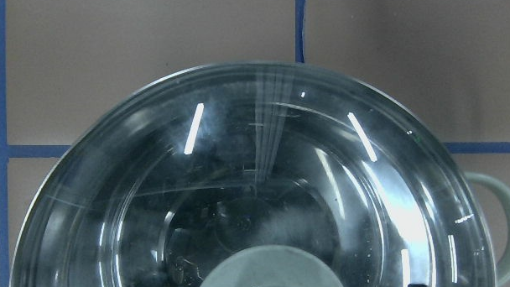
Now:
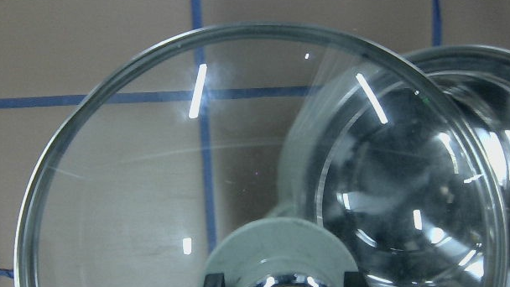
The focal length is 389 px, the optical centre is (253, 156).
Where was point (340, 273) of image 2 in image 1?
moved
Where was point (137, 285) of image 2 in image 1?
out of view
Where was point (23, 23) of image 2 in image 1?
out of view
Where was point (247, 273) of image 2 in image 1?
moved
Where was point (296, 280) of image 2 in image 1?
moved
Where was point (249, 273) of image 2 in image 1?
moved
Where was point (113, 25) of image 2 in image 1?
out of view
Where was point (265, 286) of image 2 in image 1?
moved
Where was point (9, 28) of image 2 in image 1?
out of view
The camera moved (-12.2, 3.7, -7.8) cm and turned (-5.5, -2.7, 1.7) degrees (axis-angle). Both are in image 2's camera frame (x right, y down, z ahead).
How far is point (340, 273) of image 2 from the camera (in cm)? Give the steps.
Same point in image 1: it moved, so can't triangulate
Depth ~ 16.2 cm
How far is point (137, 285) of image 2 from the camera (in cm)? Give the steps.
Same point in image 1: out of view, so can't triangulate
Depth ~ 43.1 cm
